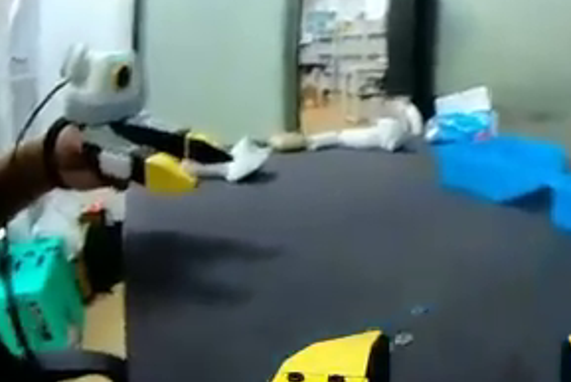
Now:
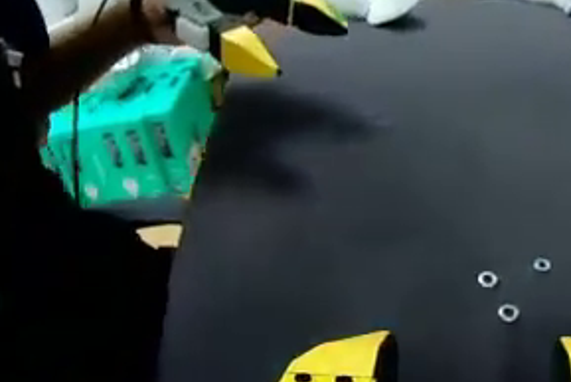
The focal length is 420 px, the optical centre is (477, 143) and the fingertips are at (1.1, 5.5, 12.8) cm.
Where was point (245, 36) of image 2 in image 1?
[165, 160]
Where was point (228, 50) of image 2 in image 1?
[152, 174]
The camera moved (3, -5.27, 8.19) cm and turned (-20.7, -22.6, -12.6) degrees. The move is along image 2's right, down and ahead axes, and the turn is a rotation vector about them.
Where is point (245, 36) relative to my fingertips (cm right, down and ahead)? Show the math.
Same point in image 1: (165, 160)
Lens distortion: too large to triangulate
Estimated depth ≈ 24.9 cm
Right of the camera ≈ -15.9 cm
Down from the camera ≈ -7.3 cm
Offset = (right, down, depth) - fingertips = (-15.9, -7.3, 24.9) - (1.1, 5.5, 12.8) = (-17.0, -12.8, 12.1) cm
Between the fingers? no
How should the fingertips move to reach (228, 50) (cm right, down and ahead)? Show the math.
Same point in image 1: (152, 174)
Lens distortion: too large to triangulate
Estimated depth ≈ 24.6 cm
Right of the camera ≈ -17.1 cm
Down from the camera ≈ -6.4 cm
Offset = (right, down, depth) - fingertips = (-17.1, -6.4, 24.6) - (1.1, 5.5, 12.8) = (-18.2, -11.9, 11.8) cm
Between the fingers? no
